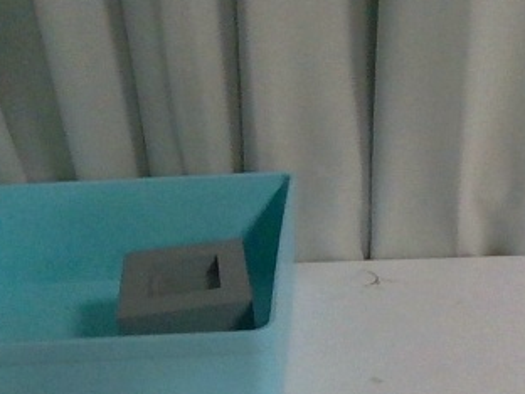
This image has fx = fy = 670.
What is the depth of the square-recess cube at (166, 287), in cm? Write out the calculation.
Actual size ≈ 8.9 cm
Edges: (120, 290), (249, 283)
Size in pixels = sqrt((249 - 120)^2 + (290 - 283)^2) = 129 px
Distance = focal length * actual size / size in pixels = 670 * 8.9 / 129 = 46.2 cm
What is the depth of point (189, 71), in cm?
54.0
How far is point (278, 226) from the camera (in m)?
0.611
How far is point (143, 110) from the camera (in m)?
0.565
